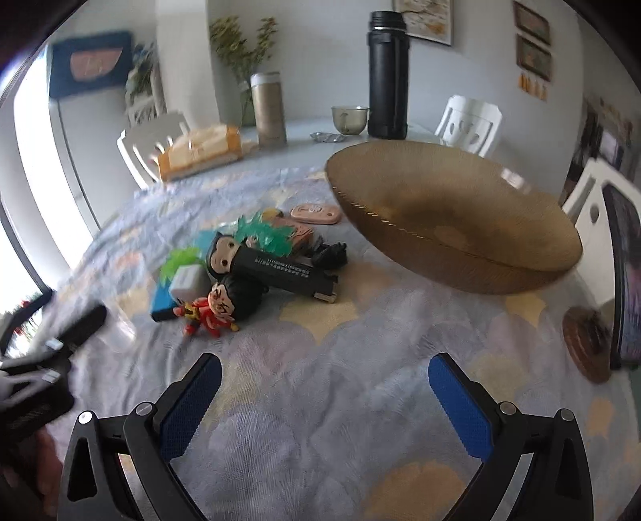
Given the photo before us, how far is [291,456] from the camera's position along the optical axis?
11.3 centimetres

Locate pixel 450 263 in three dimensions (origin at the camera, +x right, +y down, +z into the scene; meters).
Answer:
(0.074, -0.012, 0.130)

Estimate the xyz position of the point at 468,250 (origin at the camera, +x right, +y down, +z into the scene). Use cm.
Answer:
(15.6, -3.7, 23.1)

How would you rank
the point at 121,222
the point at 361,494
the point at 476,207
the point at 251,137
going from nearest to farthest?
the point at 361,494 < the point at 476,207 < the point at 121,222 < the point at 251,137

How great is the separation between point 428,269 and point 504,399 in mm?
108

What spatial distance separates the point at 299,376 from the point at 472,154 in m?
0.346

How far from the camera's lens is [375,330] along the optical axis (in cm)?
17.0

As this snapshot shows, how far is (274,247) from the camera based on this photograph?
193 mm

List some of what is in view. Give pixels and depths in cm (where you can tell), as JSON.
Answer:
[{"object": "white cube", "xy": [187, 283], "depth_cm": 17.6}, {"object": "blue box", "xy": [162, 304], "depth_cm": 17.7}, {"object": "wide amber glass bowl", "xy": [453, 223]}, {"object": "pale blue patterned cloth", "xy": [320, 400], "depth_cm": 13.7}, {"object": "pink tag", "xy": [316, 212], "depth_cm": 26.7}]

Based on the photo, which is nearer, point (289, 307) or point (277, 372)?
point (277, 372)

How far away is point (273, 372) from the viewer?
151 mm

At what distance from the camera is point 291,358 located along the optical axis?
15.8cm

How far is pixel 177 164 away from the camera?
16.32 inches

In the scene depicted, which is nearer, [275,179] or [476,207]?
[476,207]

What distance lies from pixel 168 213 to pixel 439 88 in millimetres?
1129

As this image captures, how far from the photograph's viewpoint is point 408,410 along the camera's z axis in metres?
0.128

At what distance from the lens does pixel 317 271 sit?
19.1cm

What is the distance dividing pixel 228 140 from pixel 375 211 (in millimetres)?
372
